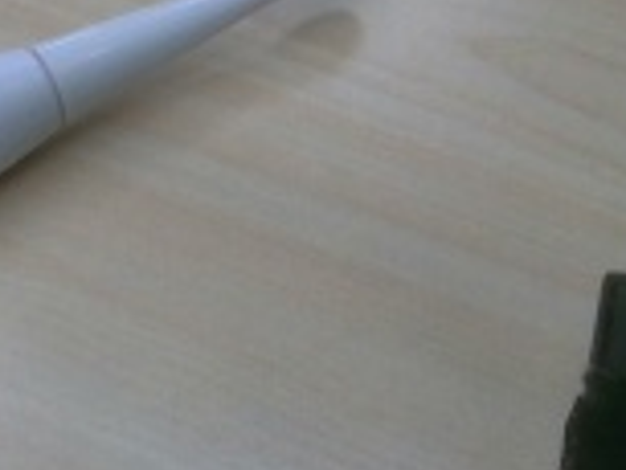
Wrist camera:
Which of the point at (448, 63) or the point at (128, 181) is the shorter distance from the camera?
point at (128, 181)
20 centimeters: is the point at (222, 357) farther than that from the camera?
no
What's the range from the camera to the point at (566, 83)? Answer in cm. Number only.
18.9
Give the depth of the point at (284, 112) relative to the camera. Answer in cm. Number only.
17.8
